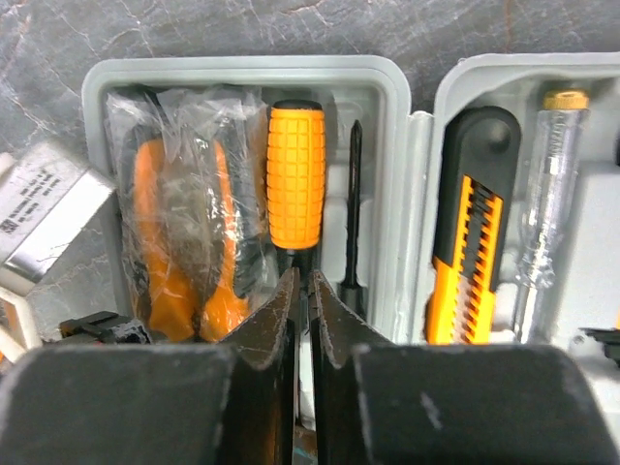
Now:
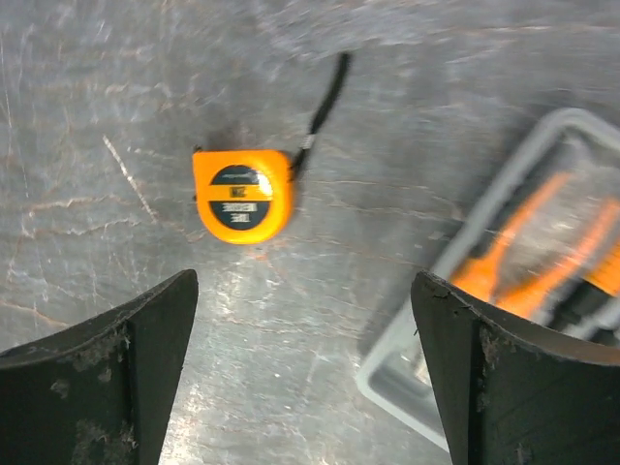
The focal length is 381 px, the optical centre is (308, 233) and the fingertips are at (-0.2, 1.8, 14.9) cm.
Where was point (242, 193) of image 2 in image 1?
out of view
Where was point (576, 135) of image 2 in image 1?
[122, 95]
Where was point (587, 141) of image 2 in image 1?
[139, 96]
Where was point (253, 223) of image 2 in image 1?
out of view
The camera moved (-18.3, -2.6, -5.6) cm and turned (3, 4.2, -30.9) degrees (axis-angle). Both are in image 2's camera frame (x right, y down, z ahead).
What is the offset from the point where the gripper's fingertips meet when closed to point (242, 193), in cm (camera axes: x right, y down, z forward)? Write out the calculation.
Same point in image 1: out of view, so can't triangulate
Depth ≈ 23.0 cm
Right of the camera = (x − centre x) × depth / focal length = (242 − 308) × 23.0 / 381 = -4.0 cm
Down from the camera = (y − centre y) × depth / focal length = (193 − 233) × 23.0 / 381 = -2.4 cm
From the fingertips = (right, down, depth) − fingertips = (-4.0, -2.4, 23.0) − (-0.2, 1.8, 14.9) = (-3.8, -4.2, 8.1) cm
If I closed now, would that point be between the fingertips? no
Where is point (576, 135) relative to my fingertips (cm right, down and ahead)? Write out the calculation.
Same point in image 1: (122, 95)
Lens distortion: small
With the camera's turn undone = (122, 95) rotated by (-3, -4.2, 30.9) degrees = (187, 29)
Disparity in x = 187 − 576 = -389 px
Pixels from centre = 187 − 308 = -121 px
Depth = (focal length × move right − pixels from centre × move ahead) / disparity = (381 × (-18.3) − (-121) × (-5.6)) / (-389) = (-6972.3 − 677.6) / (-389) = -7649.9 / (-389) = 19.7 cm
Right of the camera ≈ 14.1 cm
Down from the camera ≈ -5.2 cm
From the fingertips = (right, down, depth) − fingertips = (14.1, -5.2, 19.7) − (-0.2, 1.8, 14.9) = (14.3, -7.0, 4.8) cm
If I closed now, would that point be between the fingertips? no
